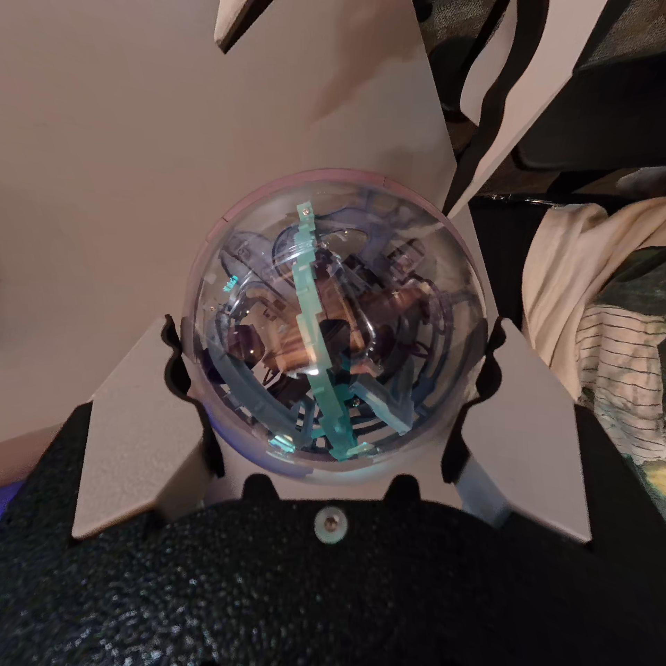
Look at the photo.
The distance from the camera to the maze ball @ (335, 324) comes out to ten centimetres.
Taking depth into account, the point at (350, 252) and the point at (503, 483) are nine centimetres apart.
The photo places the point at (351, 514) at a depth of five centimetres.
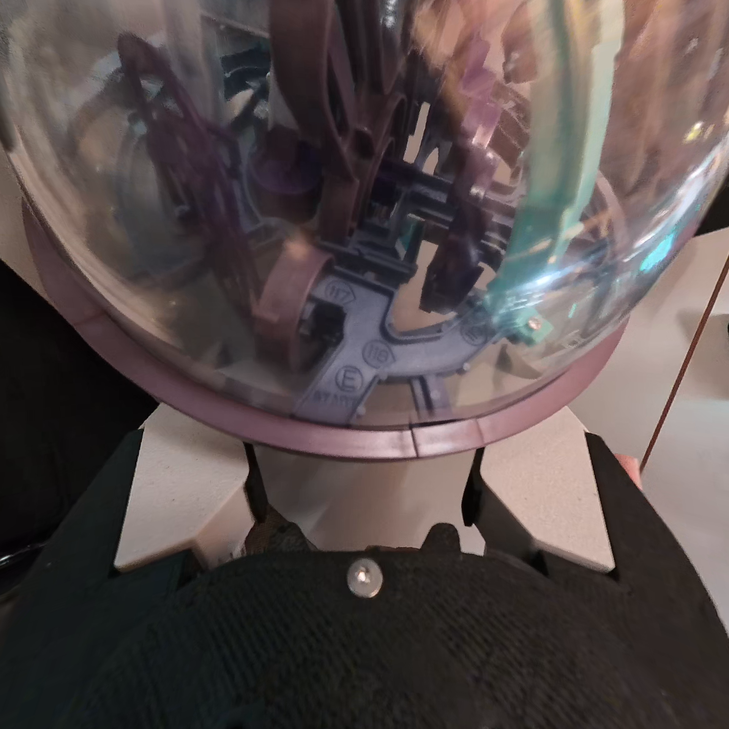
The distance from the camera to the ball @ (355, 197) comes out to five centimetres.
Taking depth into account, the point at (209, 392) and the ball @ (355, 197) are five centimetres apart.
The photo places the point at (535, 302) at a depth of six centimetres.
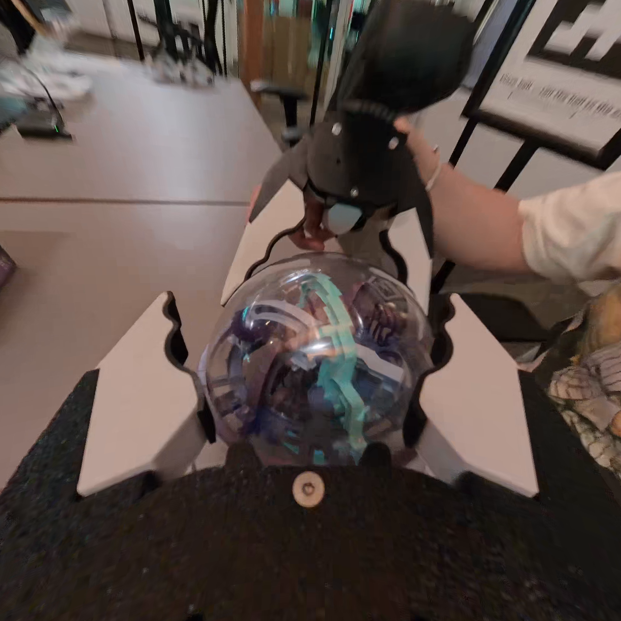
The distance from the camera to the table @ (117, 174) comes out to forty-nine centimetres.
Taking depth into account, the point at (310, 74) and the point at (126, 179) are five hundred twenty-seven centimetres apart.
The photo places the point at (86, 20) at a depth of four hundred forty-seven centimetres.
